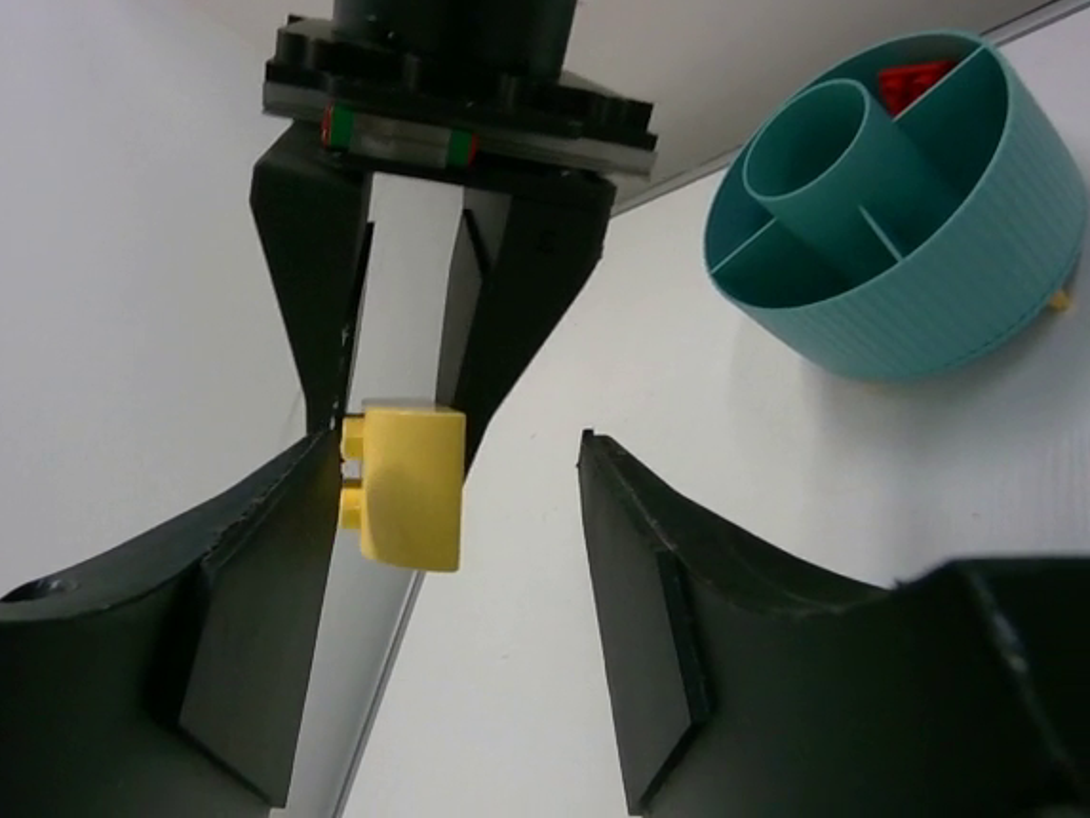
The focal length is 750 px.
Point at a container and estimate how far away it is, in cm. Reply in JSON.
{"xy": [940, 295], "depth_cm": 30.0}
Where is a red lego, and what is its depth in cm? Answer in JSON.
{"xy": [908, 86], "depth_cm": 34.9}
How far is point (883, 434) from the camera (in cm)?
36.4
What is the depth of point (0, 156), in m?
0.594
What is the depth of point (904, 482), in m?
0.344
